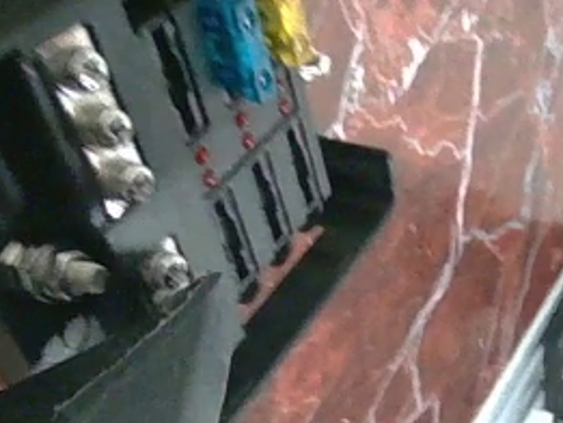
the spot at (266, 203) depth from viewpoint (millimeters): 170
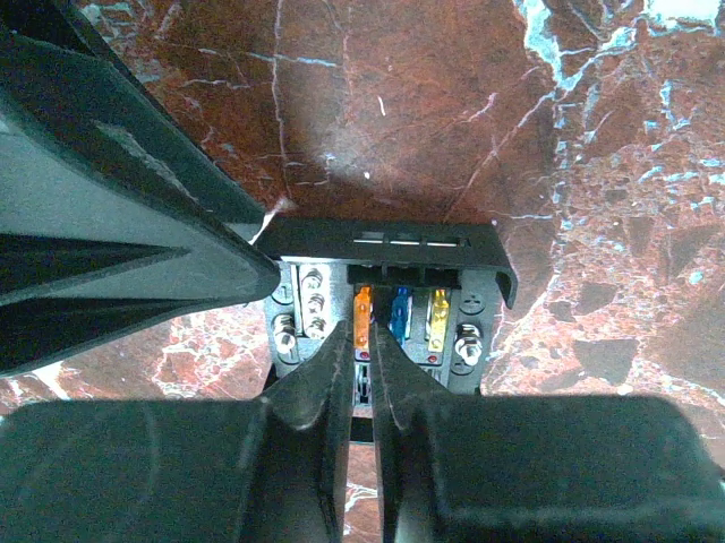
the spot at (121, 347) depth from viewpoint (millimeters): 207
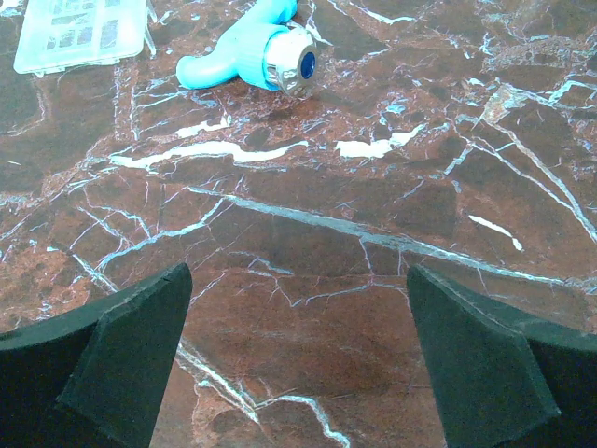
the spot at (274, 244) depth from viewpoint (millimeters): 200
